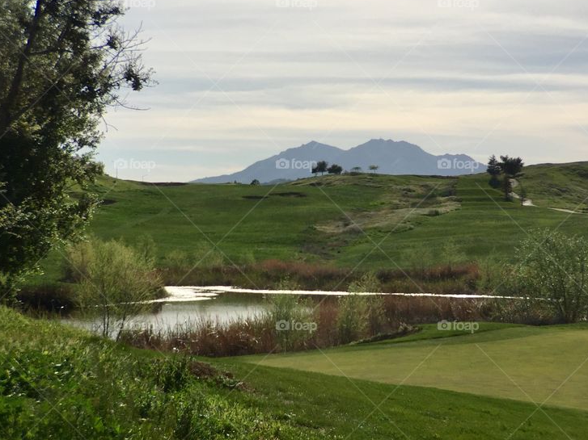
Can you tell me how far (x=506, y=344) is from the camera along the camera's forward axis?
2753 cm

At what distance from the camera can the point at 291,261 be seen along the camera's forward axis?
76.3 metres

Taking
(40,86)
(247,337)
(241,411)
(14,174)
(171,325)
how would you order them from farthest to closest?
1. (171,325)
2. (247,337)
3. (14,174)
4. (40,86)
5. (241,411)

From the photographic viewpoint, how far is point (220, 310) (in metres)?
51.1

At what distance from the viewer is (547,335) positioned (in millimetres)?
29381

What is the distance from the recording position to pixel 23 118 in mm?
21167

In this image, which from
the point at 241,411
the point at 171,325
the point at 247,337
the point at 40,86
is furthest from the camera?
the point at 171,325

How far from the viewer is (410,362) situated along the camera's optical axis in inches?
963

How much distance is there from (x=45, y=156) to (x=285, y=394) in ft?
39.6

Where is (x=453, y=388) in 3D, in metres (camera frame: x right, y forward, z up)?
(4.45, 20.76, -4.72)

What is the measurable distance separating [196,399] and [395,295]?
3706 centimetres

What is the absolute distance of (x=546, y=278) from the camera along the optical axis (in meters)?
42.9

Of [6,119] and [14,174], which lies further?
[14,174]

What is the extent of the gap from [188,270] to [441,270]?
942 inches

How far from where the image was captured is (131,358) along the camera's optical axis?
55.2ft

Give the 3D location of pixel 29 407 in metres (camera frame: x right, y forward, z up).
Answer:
(-3.87, 10.76, -2.74)

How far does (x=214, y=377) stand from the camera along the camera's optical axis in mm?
17781

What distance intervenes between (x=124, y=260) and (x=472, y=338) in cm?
1892

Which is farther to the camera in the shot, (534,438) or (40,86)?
(40,86)

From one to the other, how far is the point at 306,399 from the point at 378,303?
2569cm

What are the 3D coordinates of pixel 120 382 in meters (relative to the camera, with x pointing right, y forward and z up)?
(-3.10, 13.16, -2.90)

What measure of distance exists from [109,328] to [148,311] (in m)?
8.70

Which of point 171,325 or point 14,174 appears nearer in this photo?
point 14,174
